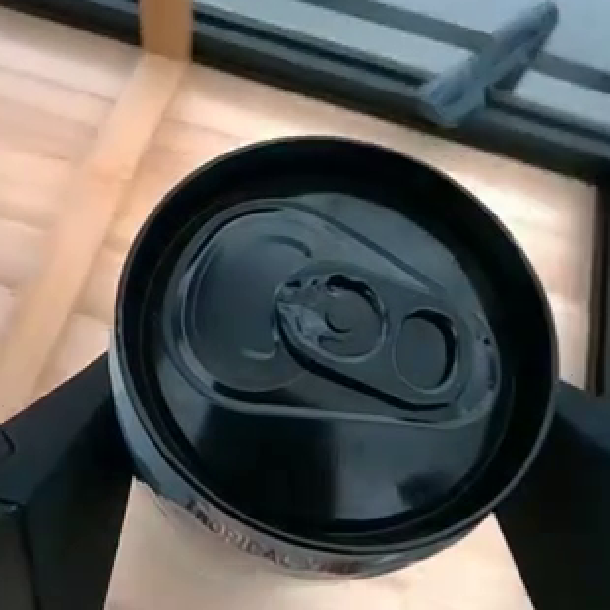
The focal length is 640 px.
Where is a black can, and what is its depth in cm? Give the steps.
Position in the image: (337, 347)
Opposite edges: (138, 238), (524, 471)
Size in pixels = √((524 − 138)² + (471 − 238)²) = 451 px
Real size ≈ 5.7 cm
Distance = focal length × real size ÷ size in pixels = 640 × 5.7 ÷ 451 = 8.1 cm
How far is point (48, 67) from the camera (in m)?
0.289
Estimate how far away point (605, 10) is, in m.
1.663
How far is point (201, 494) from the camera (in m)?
0.075
